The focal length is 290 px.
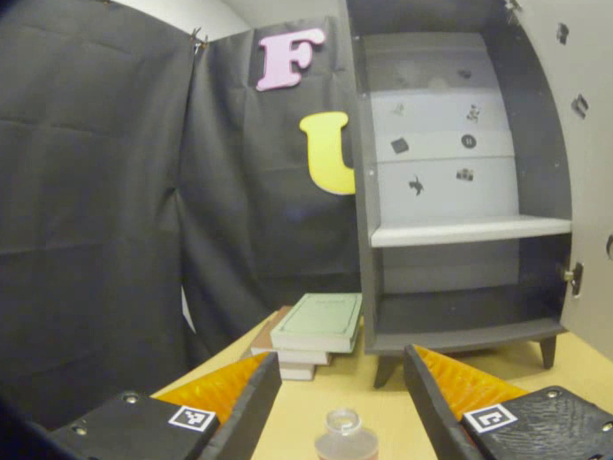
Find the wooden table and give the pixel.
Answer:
[290, 456]

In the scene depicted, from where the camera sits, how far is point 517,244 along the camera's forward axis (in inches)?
23.18

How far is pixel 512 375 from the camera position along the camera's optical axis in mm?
392

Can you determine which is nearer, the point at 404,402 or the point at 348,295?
the point at 404,402

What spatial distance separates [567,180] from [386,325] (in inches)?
18.73

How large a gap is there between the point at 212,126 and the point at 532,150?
1.088 metres

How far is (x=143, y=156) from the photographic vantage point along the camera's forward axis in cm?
90.9

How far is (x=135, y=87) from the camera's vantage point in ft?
2.688

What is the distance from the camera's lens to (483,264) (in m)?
0.626

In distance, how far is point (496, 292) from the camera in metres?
0.574

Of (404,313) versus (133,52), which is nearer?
(404,313)

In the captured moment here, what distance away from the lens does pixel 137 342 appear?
2.633 feet

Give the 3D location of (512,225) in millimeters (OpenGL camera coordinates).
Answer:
(358, 4, -400)

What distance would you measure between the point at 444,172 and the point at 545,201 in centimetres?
28.3

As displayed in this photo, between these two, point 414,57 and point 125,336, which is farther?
point 125,336

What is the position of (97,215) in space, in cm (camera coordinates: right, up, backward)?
(-68.1, 3.8, -73.3)

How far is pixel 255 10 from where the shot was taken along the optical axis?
6.369ft

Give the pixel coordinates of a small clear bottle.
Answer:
(348,449)

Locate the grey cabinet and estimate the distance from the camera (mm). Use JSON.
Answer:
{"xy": [537, 138], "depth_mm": 422}

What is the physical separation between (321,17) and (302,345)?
1.414 m
